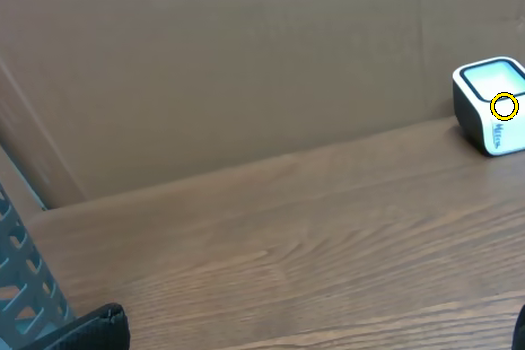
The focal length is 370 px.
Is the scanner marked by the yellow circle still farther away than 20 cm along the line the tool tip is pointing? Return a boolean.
true

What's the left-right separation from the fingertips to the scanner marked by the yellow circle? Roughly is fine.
right 23 cm

